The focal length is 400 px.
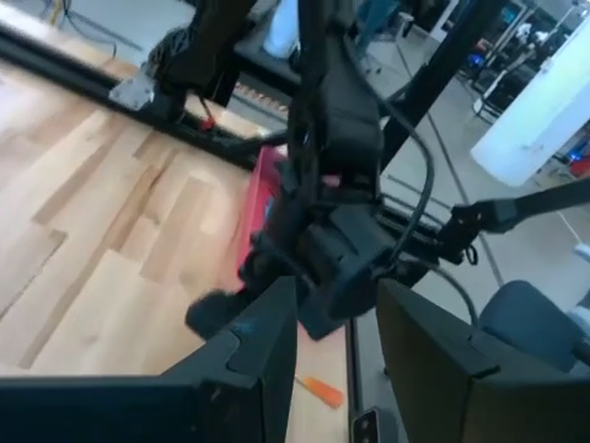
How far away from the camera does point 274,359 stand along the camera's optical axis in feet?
0.22

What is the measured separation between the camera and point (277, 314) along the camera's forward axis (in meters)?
0.08

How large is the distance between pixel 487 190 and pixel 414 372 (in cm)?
430.5

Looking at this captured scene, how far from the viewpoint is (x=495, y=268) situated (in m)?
2.77

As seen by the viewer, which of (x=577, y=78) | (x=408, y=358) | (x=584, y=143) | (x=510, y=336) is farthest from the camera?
(x=584, y=143)

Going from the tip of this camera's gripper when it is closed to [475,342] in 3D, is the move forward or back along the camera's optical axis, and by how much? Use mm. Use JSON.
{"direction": "back", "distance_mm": 40}

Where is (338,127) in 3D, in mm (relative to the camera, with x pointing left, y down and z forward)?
(-33, -71, 301)

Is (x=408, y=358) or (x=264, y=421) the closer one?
(x=264, y=421)

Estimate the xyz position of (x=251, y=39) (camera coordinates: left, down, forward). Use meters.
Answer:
(0.112, -0.465, 1.023)

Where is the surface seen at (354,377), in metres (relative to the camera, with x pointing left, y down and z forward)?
(-0.074, 0.193, 0.489)

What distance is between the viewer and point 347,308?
294 mm

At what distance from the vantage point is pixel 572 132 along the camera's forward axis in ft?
13.09

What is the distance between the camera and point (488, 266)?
9.021ft

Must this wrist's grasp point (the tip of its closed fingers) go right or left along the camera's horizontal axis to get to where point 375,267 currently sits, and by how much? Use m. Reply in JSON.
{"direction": "right", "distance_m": 0.046}

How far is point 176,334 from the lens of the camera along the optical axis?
42.5cm

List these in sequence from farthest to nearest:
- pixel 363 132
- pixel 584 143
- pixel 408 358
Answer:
pixel 584 143, pixel 363 132, pixel 408 358

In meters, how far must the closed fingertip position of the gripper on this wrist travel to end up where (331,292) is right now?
0.18

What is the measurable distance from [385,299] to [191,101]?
74.8cm

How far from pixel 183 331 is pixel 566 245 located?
4.32m

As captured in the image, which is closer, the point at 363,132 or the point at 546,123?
the point at 363,132

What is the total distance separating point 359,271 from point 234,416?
241mm

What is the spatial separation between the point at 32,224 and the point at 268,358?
1.555 ft

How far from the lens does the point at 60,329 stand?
37.5 centimetres

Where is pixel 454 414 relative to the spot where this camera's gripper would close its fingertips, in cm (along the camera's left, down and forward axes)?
(-1.4, 1.1, -4.6)

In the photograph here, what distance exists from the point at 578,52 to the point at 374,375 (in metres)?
4.45

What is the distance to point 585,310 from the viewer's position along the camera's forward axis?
3.733ft

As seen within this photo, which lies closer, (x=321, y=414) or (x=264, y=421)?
(x=264, y=421)
